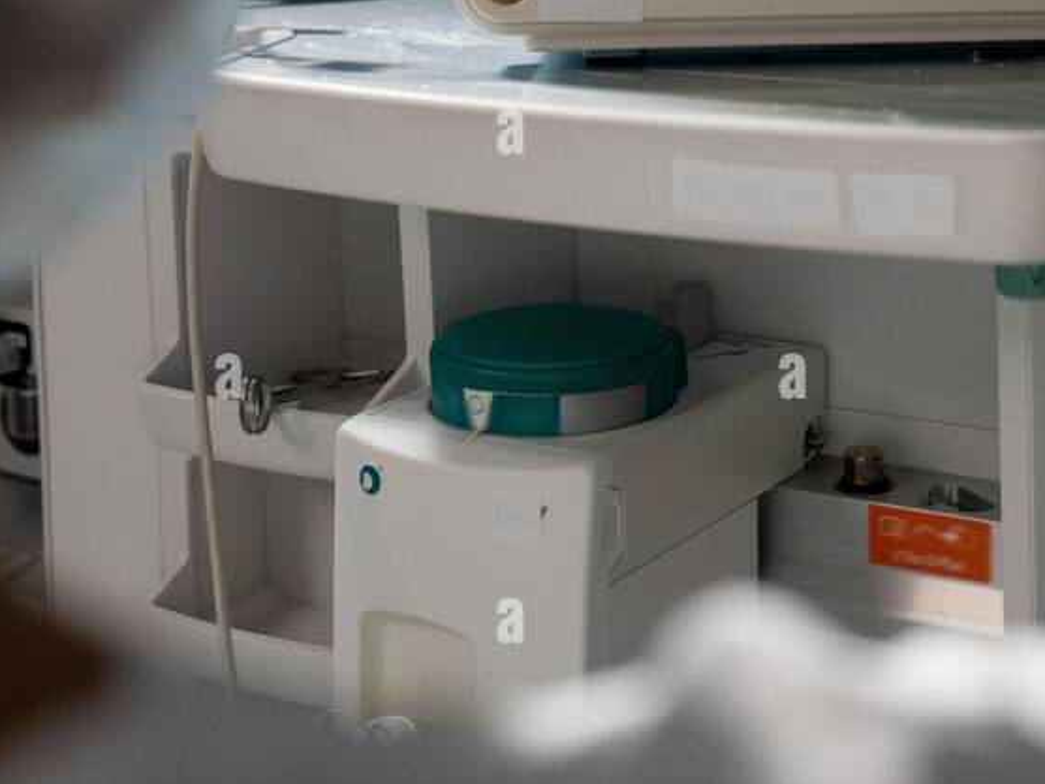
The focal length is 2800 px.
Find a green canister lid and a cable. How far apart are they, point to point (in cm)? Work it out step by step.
Green canister lid: at (555, 371), depth ≈ 99.4 cm
Cable: at (202, 410), depth ≈ 115.9 cm
Gap across the image ≈ 16.5 cm
Depth gap = 115.9 − 99.4 = 16.5 cm
Total distance = √(gap across the image² + depth gap²) = √(16.5² + 16.5²) = 23.3 cm
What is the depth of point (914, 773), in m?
0.523
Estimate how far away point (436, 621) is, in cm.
99.0
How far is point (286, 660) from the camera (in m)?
1.165
